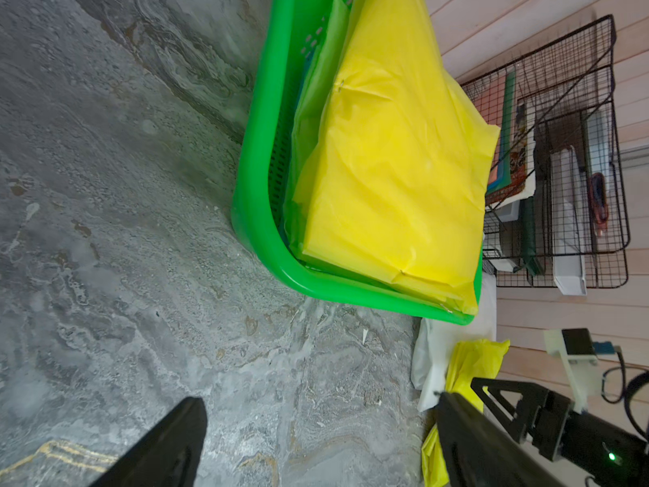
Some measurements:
| vertical aim offset for the folded yellow raincoat at x=394, y=177, gripper frame | up: 3 cm |
| the green basket at x=259, y=235 left/right of gripper | left |
| the folded yellow raincoat at x=394, y=177 lateral offset | right: 6 cm |
